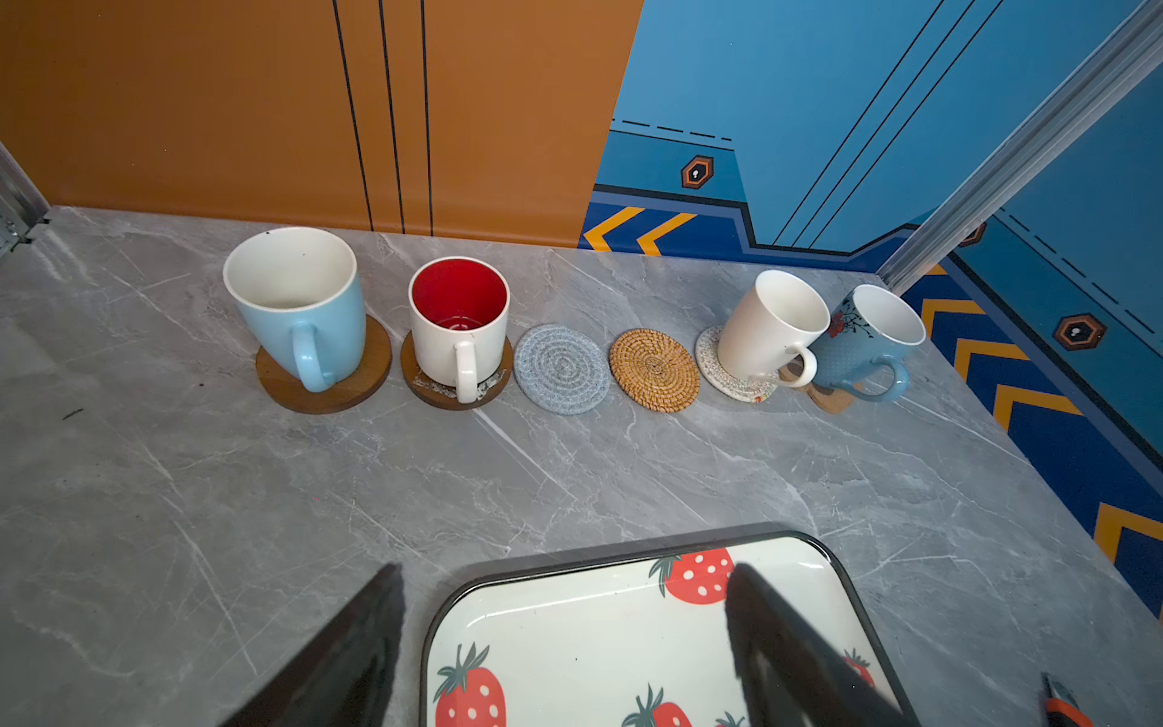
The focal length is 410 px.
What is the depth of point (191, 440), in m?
0.32
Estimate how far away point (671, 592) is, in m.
0.33
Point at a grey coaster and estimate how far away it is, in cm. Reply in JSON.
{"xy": [561, 368], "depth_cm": 43.3}
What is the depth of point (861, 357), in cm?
44.2
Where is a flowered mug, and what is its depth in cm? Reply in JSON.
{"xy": [868, 340], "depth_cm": 42.7}
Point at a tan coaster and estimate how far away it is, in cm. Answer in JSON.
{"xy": [655, 370], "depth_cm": 46.2}
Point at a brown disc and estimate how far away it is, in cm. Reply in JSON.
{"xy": [340, 397], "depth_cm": 35.5}
